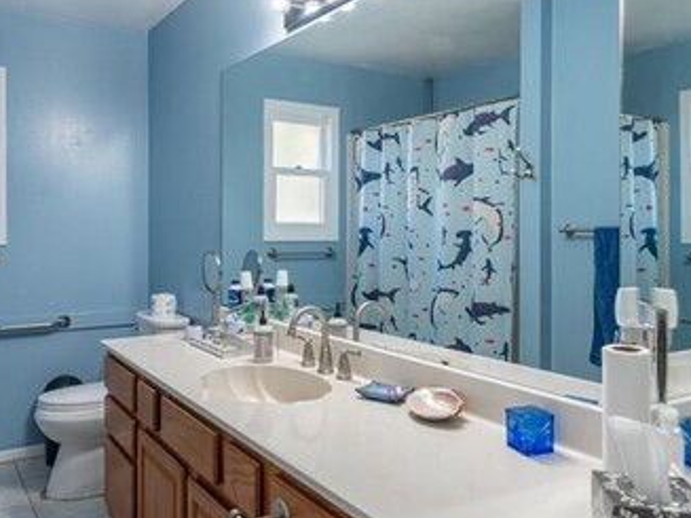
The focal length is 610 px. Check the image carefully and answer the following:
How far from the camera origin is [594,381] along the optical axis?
4.65 ft

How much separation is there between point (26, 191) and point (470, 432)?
105 inches

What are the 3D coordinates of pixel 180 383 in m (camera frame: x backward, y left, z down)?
(-1.77, 0.49, 0.37)

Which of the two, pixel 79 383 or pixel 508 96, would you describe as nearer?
pixel 508 96

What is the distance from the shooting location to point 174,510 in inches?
67.7

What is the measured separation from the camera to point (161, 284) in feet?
10.8

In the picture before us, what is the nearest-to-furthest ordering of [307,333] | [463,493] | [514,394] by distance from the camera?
[463,493] < [514,394] < [307,333]

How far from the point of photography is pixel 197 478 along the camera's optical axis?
5.28ft

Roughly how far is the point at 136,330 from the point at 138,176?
90cm

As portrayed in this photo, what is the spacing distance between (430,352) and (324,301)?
0.53 meters

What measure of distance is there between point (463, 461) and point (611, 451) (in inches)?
12.5

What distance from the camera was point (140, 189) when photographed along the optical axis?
3424mm

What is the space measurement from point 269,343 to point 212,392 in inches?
13.8

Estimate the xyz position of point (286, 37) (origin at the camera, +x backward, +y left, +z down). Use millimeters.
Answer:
(-2234, 231, -841)

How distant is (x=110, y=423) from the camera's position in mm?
2231

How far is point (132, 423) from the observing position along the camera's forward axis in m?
2.02

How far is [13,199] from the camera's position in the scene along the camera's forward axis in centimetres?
302

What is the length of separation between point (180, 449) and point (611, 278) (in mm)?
1169

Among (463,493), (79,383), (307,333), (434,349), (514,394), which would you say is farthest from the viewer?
(79,383)

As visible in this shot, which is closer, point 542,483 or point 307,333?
point 542,483

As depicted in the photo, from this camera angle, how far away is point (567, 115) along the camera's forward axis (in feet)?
4.75

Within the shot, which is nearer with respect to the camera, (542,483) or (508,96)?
(542,483)

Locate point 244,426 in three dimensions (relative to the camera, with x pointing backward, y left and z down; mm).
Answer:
(-1411, 242, 383)
